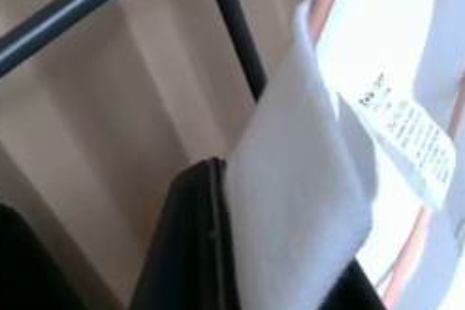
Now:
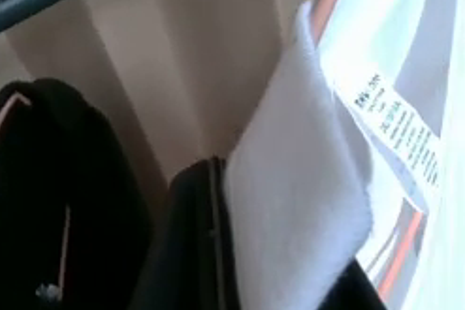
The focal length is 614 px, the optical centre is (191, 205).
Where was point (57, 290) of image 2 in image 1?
out of view
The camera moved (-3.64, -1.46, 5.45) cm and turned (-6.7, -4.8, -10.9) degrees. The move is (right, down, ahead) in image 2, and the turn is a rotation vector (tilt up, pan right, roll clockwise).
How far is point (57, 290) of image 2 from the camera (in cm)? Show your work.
In image 1: out of view, so can't triangulate
Depth by eye ≈ 43.9 cm
